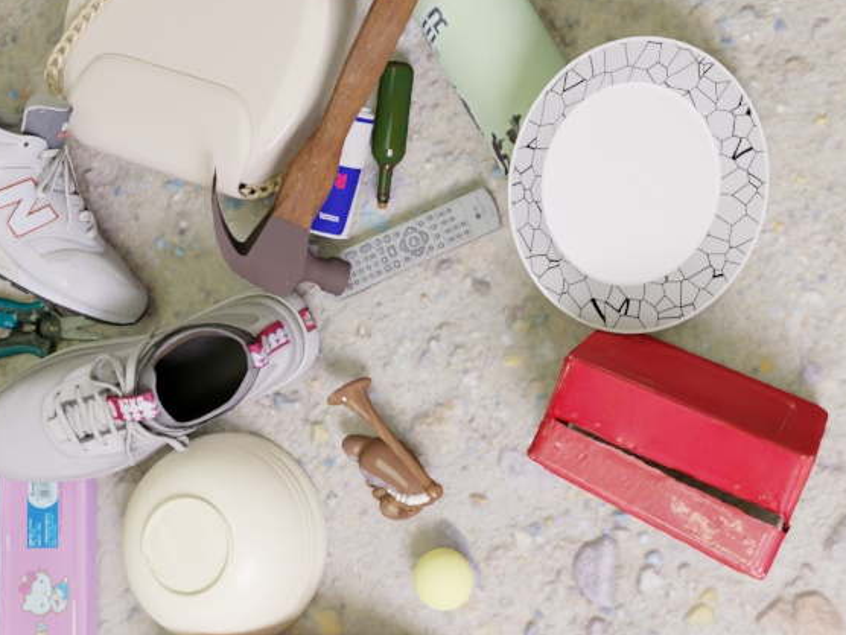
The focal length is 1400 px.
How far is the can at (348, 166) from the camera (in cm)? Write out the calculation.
Opposite edges: (368, 106), (325, 238)
True size: about 9.9 cm
Size in pixels = sqrt((368 - 325)^2 + (238 - 106)^2) = 139 px
Depth = focal length * true size / size in pixels = 1400 * 9.9 / 139 = 99.7 cm
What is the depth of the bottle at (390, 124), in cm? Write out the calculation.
Opposite edges: (396, 58), (381, 209)
True size: about 10.8 cm
Size in pixels = sqrt((396 - 381)^2 + (209 - 58)^2) = 152 px
Depth = focal length * true size / size in pixels = 1400 * 10.8 / 152 = 99.5 cm
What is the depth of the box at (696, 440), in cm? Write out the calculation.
Opposite edges: (552, 393), (800, 497)
True size: about 16.5 cm
Size in pixels = sqrt((800 - 552)^2 + (497 - 393)^2) = 269 px
Depth = focal length * true size / size in pixels = 1400 * 16.5 / 269 = 85.9 cm
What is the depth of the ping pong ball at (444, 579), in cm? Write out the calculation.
Opposite edges: (443, 546), (443, 612)
True size: about 4.3 cm
Size in pixels = 612 - 546 = 66 px
Depth = focal length * true size / size in pixels = 1400 * 4.3 / 66 = 91.2 cm
